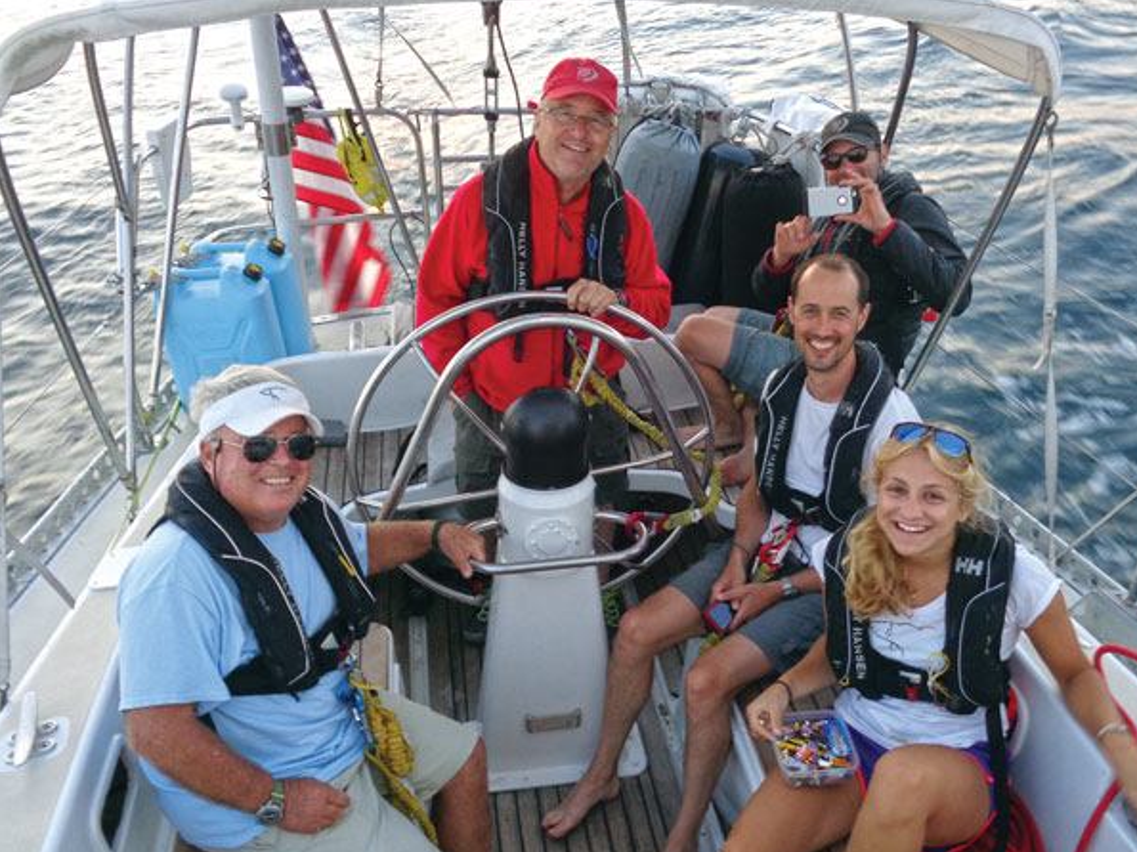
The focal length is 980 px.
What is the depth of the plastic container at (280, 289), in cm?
322.5
